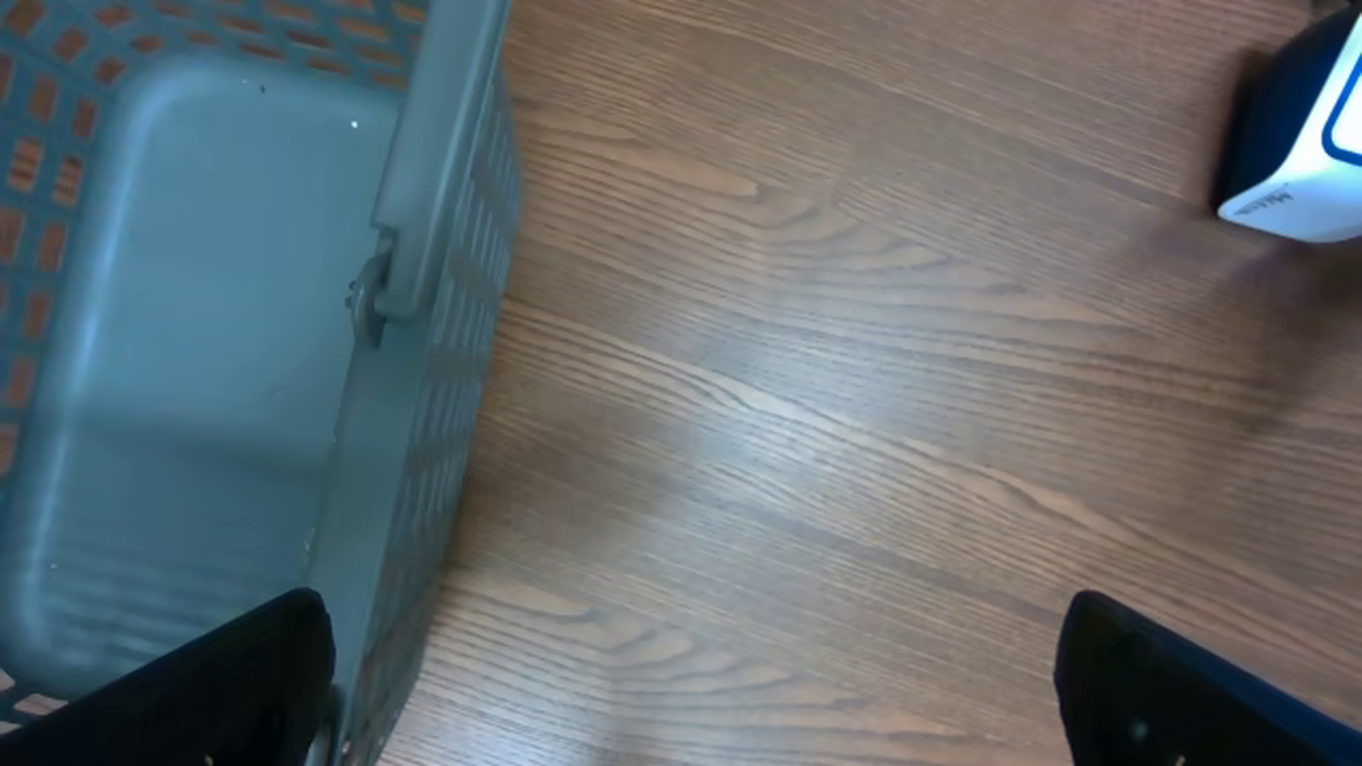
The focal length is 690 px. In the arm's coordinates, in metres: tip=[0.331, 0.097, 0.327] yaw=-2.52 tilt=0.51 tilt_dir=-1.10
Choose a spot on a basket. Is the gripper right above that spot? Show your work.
Basket: at (262, 169)
Where the gripper would land: (636, 463)
Error right in the image ≈ -0.223 m
Error up in the image ≈ 0.173 m
Image right, in the arm's axes = (cos(yaw), sin(yaw)) = (cos(-2.52), sin(-2.52)) = (-0.813, -0.582)
Image up, in the arm's axes = (-sin(yaw), cos(yaw)) = (0.582, -0.813)
Move = error right · image right + error up · image up = -0.223 · (-0.813, -0.582) + 0.173 · (0.582, -0.813) = (0.282, -0.011) m
Goal = tip + move = (0.331, 0.097) + (0.282, -0.011) = (0.613, 0.086) m
Length of the move = √(0.282² + (-0.011)²) = 0.282 m
Lined up (within 0.02 m)? 0.282 ≥ 0.02, so no
